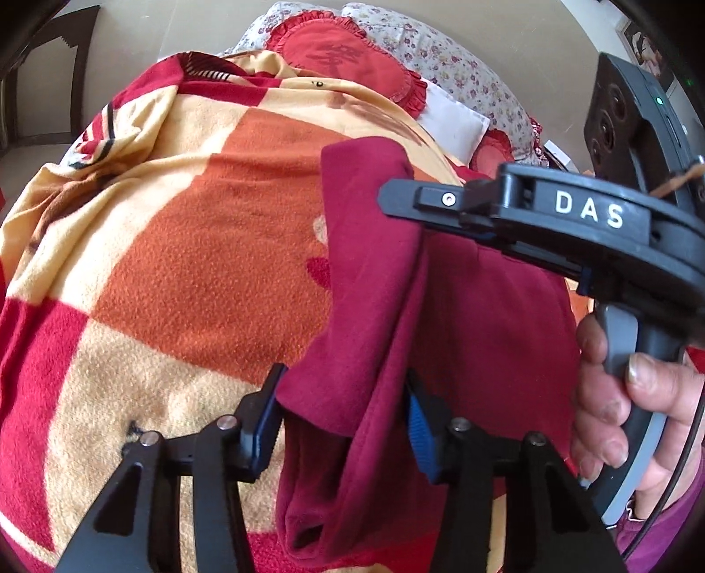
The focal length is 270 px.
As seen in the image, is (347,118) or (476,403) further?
(347,118)

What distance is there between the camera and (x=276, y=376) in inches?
4.05

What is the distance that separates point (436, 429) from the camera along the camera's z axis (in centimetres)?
7.5

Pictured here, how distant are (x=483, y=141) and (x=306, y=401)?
0.999 m

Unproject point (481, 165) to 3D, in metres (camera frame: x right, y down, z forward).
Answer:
(0.474, -0.458, 0.737)

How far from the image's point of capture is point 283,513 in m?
0.096

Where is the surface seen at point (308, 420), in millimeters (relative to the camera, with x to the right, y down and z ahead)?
(-12, 42, 89)

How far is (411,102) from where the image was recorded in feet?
1.761

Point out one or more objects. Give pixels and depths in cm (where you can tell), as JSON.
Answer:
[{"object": "maroon fleece garment", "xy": [378, 282], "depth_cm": 10.6}, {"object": "floral pillow", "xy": [441, 57]}]

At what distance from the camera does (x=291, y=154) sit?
186 mm

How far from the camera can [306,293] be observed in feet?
0.533

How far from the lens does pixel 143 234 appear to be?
11.7 cm

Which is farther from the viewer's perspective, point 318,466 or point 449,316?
point 449,316

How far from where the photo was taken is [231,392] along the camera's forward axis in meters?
0.116

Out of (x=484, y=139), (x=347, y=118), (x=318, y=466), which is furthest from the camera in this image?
(x=484, y=139)

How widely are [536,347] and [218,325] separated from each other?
0.263m

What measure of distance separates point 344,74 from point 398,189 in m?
0.591

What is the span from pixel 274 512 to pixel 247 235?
15.5 cm
